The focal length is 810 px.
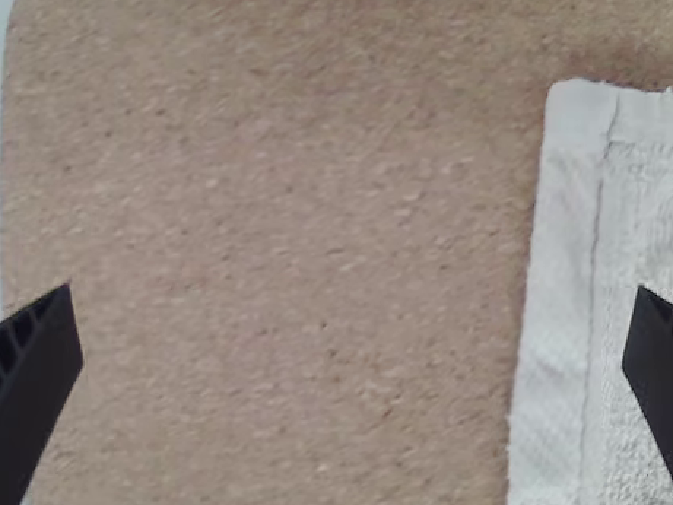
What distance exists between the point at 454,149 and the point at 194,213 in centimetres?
5.1

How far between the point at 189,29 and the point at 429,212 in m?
0.06

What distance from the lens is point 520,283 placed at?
0.15 meters

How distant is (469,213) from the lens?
5.90 inches

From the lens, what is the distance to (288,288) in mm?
152

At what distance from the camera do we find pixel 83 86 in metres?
0.16

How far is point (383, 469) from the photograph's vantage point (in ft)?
0.49

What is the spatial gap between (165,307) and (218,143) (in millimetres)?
33

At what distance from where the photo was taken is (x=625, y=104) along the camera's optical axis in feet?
0.48

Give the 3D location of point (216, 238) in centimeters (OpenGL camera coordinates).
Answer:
(-2.3, 0.3, -15.4)

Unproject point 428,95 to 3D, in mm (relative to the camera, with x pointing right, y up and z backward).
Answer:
(18, 30, -152)

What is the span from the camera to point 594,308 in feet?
0.48

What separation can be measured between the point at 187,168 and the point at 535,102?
0.07 m

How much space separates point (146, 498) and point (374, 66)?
98 mm

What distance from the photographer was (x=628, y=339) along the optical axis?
137mm

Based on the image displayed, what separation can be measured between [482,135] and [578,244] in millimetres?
28

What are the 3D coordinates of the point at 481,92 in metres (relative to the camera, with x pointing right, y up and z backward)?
(0.028, 0.031, -0.151)

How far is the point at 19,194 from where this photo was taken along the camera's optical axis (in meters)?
0.16
